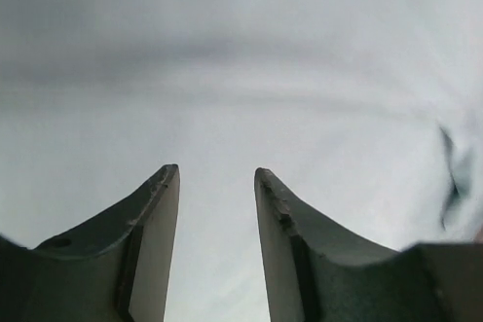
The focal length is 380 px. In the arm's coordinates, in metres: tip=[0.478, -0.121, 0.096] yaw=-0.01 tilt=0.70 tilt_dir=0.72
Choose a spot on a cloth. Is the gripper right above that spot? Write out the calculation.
Cloth: pixel (223, 34)
Where the gripper would land: (150, 118)
Error right in the image ≈ 0.043 m
Error up in the image ≈ 0.040 m
Image right, in the arm's axes = (cos(yaw), sin(yaw)) = (cos(-0.01), sin(-0.01)) = (1.000, -0.010)
Image up, in the arm's axes = (-sin(yaw), cos(yaw)) = (0.010, 1.000)
Move = error right * image right + error up * image up = 0.043 * (1.000, -0.010) + 0.040 * (0.010, 1.000) = (0.043, 0.040) m
Goal = tip + move = (0.478, -0.121) + (0.043, 0.040) = (0.521, -0.081) m
Length of the move = sqrt(0.043^2 + 0.040^2) = 0.059 m
Lined up (within 0.02 m)? 0.059 >= 0.02, so no
